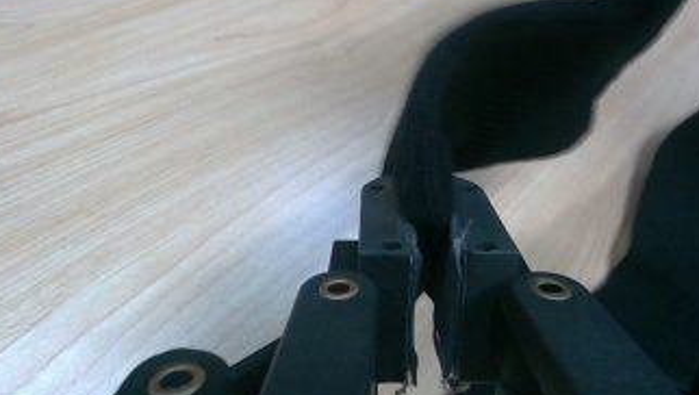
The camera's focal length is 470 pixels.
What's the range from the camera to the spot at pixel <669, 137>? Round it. 25 cm
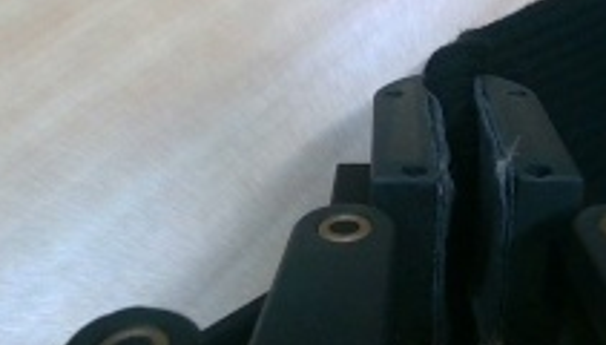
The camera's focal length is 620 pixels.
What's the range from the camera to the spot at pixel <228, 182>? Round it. 12 cm
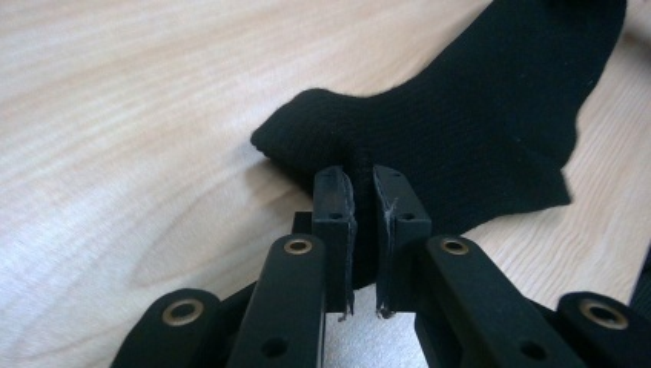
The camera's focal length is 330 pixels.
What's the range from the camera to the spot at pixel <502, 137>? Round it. 15 cm
